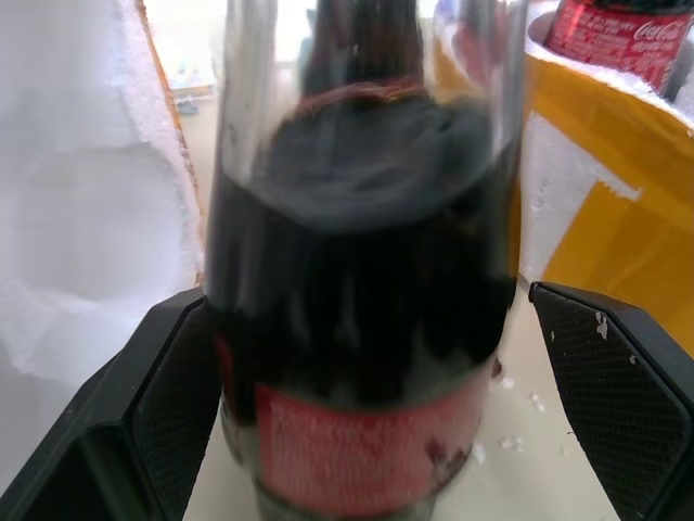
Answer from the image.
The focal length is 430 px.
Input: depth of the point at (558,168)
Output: 161 mm
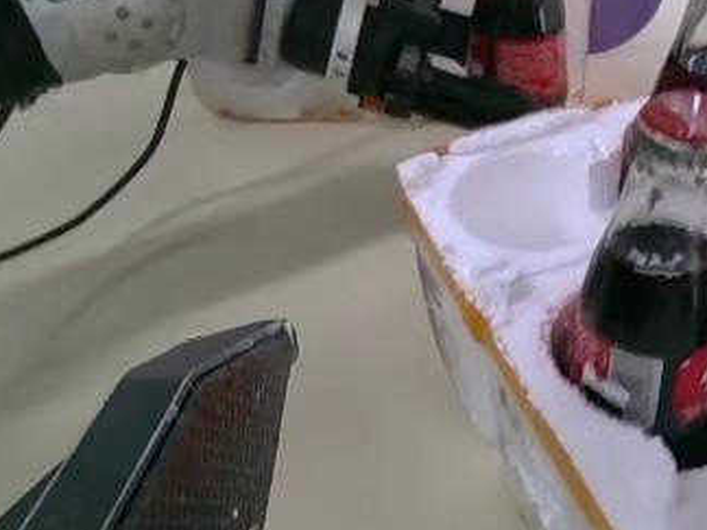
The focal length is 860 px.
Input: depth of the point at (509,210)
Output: 355 mm
